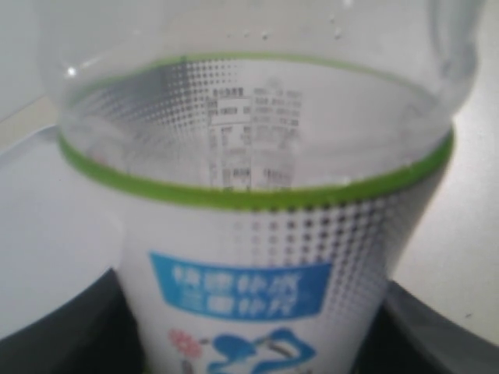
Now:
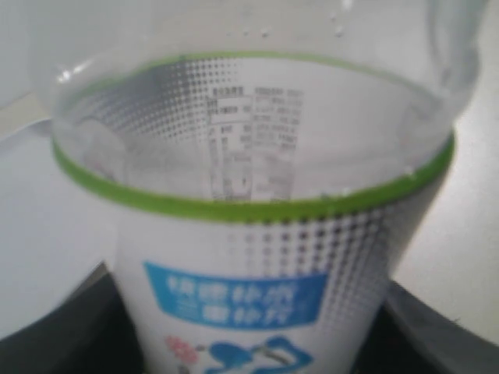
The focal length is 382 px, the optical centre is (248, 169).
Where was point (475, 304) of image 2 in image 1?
[487, 298]
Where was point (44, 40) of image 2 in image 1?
[47, 46]
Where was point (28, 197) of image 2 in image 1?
[36, 202]
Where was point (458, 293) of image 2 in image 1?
[469, 287]
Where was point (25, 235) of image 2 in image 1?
[34, 240]
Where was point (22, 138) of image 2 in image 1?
[28, 144]
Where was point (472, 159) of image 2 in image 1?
[479, 152]
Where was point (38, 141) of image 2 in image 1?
[45, 147]
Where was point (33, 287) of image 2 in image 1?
[43, 291]
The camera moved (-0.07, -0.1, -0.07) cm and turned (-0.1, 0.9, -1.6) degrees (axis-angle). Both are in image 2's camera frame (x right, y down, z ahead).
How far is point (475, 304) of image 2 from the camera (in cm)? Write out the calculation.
Match in image 1: (487, 298)
Lens distortion: small
With the camera's turn undone = (487, 298) rotated by (0.1, -0.9, 1.6) degrees = (475, 303)
Parallax in y = 303 - 304 = -1 px, too small to triangulate
Depth ≈ 19.2 cm
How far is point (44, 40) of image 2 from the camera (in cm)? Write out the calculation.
Match in image 1: (47, 46)
Lens distortion: small
With the camera's turn undone = (47, 46) rotated by (0.1, -0.9, 1.6) degrees = (43, 39)
Parallax in x = 43 - 44 = -1 px, too small to triangulate
Depth ≈ 48.5 cm
